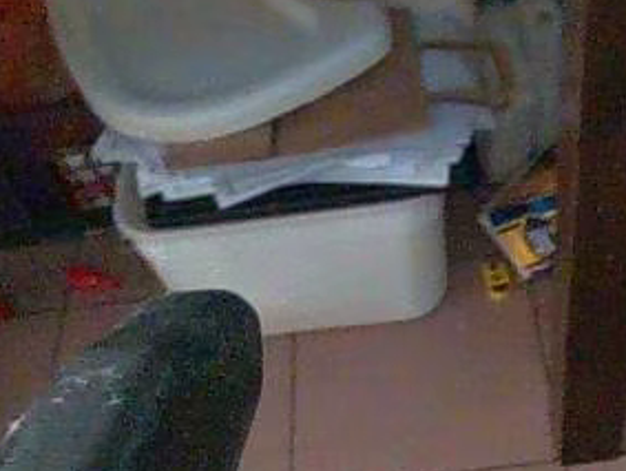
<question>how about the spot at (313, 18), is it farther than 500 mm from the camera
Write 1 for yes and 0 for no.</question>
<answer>1</answer>
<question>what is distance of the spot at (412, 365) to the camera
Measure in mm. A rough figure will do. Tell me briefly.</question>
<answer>983 mm or so.</answer>
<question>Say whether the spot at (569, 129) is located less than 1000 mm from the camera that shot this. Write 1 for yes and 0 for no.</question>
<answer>1</answer>
